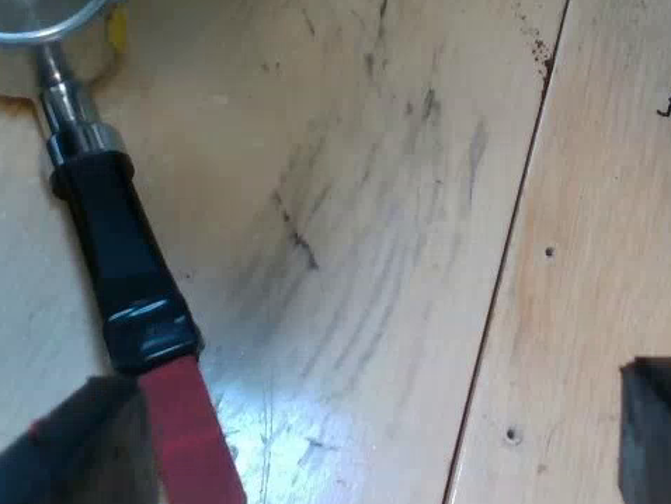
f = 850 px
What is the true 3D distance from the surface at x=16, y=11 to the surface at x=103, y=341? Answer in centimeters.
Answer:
~11.3 cm
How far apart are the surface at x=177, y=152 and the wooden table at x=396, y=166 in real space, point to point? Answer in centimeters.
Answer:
~8.0 cm
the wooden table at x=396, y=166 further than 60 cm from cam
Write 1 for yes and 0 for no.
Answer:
0
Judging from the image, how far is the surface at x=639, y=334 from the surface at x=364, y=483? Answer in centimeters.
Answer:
~11.6 cm
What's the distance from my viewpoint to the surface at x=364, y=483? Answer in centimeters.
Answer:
~27.5 cm
